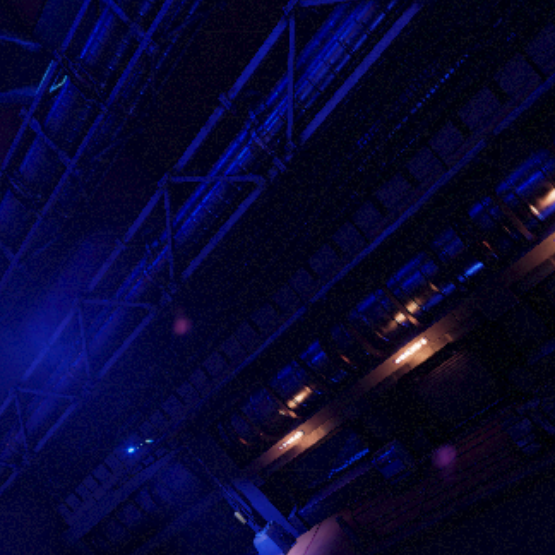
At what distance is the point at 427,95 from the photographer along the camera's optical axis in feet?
48.6

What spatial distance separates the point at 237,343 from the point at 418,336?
5.65 meters

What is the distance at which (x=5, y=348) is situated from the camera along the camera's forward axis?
25248 millimetres

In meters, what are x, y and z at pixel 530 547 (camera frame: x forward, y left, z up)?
(8.66, -4.39, -4.67)

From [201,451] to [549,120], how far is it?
46.1 feet

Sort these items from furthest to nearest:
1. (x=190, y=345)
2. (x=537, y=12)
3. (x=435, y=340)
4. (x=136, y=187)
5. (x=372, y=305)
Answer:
(x=136, y=187) > (x=190, y=345) > (x=372, y=305) > (x=435, y=340) > (x=537, y=12)

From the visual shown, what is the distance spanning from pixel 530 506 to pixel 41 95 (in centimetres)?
1939

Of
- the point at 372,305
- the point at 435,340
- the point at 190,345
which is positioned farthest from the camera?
the point at 190,345

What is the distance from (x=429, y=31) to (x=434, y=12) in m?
0.35

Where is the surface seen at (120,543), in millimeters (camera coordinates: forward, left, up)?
(21944, 6745, -11432)

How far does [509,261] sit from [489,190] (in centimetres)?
197

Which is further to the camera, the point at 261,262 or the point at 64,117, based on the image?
the point at 64,117

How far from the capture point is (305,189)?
15.0 meters

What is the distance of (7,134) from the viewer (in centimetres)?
2490

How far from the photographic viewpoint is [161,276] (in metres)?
15.9

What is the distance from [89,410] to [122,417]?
4.42ft

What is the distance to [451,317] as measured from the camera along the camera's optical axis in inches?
560

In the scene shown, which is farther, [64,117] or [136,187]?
[136,187]

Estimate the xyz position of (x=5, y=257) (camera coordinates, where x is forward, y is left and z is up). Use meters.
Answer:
(23.67, 11.24, 0.58)

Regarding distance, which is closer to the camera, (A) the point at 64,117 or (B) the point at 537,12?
(B) the point at 537,12

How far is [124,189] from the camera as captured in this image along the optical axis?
90.4 feet

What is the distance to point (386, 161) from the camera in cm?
1437

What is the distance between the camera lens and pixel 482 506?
11031mm
